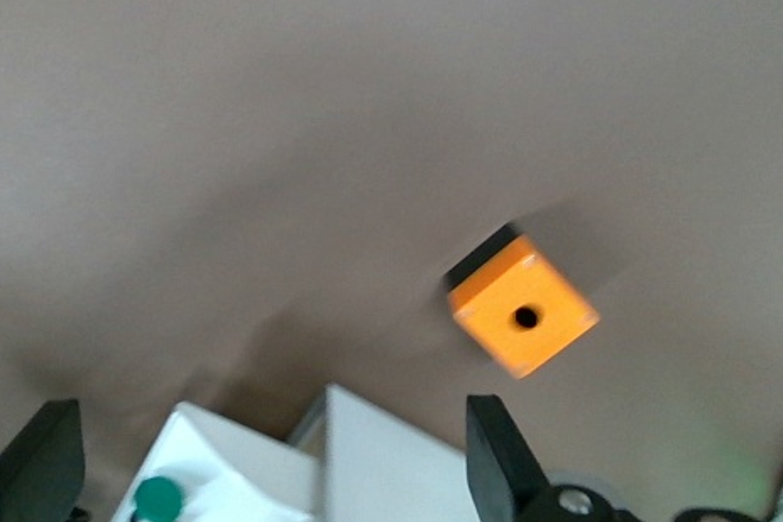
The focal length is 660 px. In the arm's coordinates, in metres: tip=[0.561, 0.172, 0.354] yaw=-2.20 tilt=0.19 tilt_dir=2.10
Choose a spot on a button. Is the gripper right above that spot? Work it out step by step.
Button: at (158, 502)
Spot straight below the gripper: (333, 115)
Gap right in the picture ≈ -0.131 m
Gap up in the picture ≈ -0.281 m
Picture right, in the arm's axes = (cos(yaw), sin(yaw)) = (cos(-2.20), sin(-2.20)) = (-0.589, -0.808)
Picture up, in the arm's axes = (-sin(yaw), cos(yaw)) = (0.808, -0.589)
Move = gap right · picture right + gap up · picture up = -0.131 · (-0.589, -0.808) + (-0.281) · (0.808, -0.589) = (-0.150, 0.271) m
Goal = tip + move = (0.561, 0.172) + (-0.150, 0.271) = (0.411, 0.443) m
Length of the move = √((-0.150)² + 0.271²) = 0.310 m
Lined up (within 0.02 m)? 0.310 ≥ 0.02, so no
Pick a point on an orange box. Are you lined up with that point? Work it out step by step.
Orange box: at (523, 303)
Spot straight below the gripper: (333, 115)
Gap right in the picture ≈ 0.141 m
Gap up in the picture ≈ -0.127 m
Picture right, in the arm's axes = (cos(yaw), sin(yaw)) = (cos(-2.20), sin(-2.20)) = (-0.589, -0.808)
Picture up, in the arm's axes = (-sin(yaw), cos(yaw)) = (0.808, -0.589)
Move = gap right · picture right + gap up · picture up = 0.141 · (-0.589, -0.808) + (-0.127) · (0.808, -0.589) = (-0.186, -0.039) m
Goal = tip + move = (0.561, 0.172) + (-0.186, -0.039) = (0.375, 0.133) m
Length of the move = √((-0.186)² + (-0.039)²) = 0.190 m
Lined up (within 0.02 m)? 0.190 ≥ 0.02, so no
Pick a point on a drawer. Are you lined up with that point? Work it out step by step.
Drawer: at (229, 516)
Spot straight below the gripper: (333, 115)
Gap right in the picture ≈ -0.080 m
Gap up in the picture ≈ -0.304 m
Picture right, in the arm's axes = (cos(yaw), sin(yaw)) = (cos(-2.20), sin(-2.20)) = (-0.589, -0.808)
Picture up, in the arm's axes = (-sin(yaw), cos(yaw)) = (0.808, -0.589)
Move = gap right · picture right + gap up · picture up = -0.080 · (-0.589, -0.808) + (-0.304) · (0.808, -0.589) = (-0.199, 0.244) m
Goal = tip + move = (0.561, 0.172) + (-0.199, 0.244) = (0.362, 0.416) m
Length of the move = √((-0.199)² + 0.244²) = 0.315 m
Lined up (within 0.02 m)? 0.315 ≥ 0.02, so no
